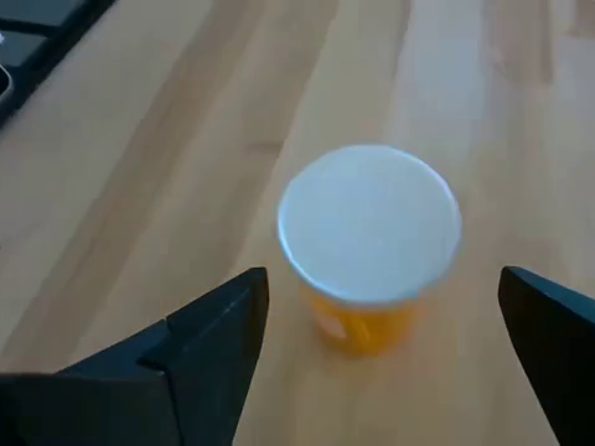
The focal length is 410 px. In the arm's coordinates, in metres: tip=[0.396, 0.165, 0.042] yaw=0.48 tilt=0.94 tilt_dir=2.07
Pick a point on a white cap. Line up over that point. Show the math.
White cap: pixel (367, 208)
Where the gripper would land: (396, 294)
Offset right in the image ~ -0.008 m
Offset up in the image ~ 0.015 m
Image right, in the arm's axes = (cos(yaw), sin(yaw)) = (cos(0.48), sin(0.48)) = (0.887, 0.462)
Image up, in the arm's axes = (-sin(yaw), cos(yaw)) = (-0.462, 0.887)
Move = offset right * image right + offset up * image up = -0.008 * (0.887, 0.462) + 0.015 * (-0.462, 0.887) = (-0.014, 0.010) m
Target = tip + move = (0.396, 0.165) + (-0.014, 0.010) = (0.382, 0.175) m
Length of the move = sqrt((-0.014)**2 + 0.010**2) = 0.017 m
Lined up already (within 0.02 m)? 0.017 < 0.02, so yes
